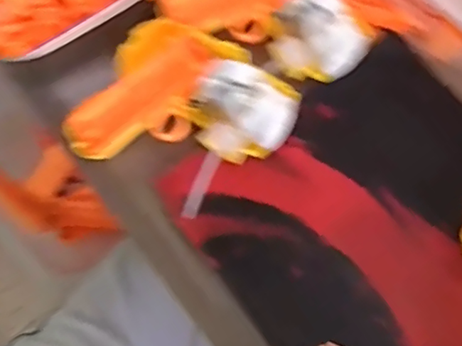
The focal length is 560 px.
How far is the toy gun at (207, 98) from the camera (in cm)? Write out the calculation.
Edges: (127, 36), (278, 148)
Actual size: about 13.9 cm
Apparent size = sqrt((278 - 127)^2 + (148 - 36)^2) = 188 px
Depth = focal length * actual size / apparent size = 560 * 13.9 / 188 = 41.4 cm
